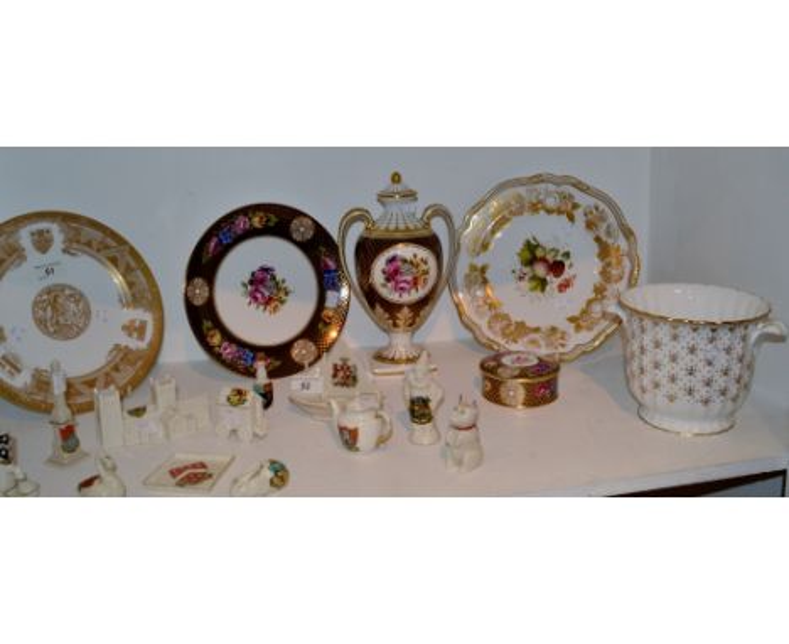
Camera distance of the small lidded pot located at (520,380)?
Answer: ~130.1 centimetres.
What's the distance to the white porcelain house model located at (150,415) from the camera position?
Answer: ~124.9 centimetres.
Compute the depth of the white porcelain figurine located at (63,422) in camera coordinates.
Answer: ~120.4 centimetres.
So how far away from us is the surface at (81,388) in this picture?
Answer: ~131.6 centimetres.
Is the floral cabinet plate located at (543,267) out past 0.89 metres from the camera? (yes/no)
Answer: Yes.
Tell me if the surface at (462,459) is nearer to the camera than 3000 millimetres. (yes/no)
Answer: Yes.
